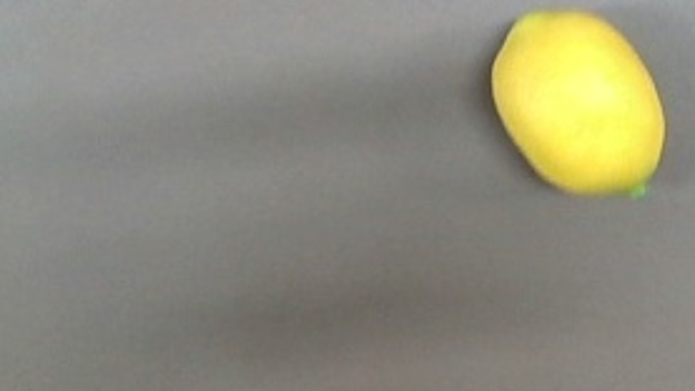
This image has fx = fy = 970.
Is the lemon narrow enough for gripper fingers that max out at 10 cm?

yes

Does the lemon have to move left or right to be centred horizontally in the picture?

left

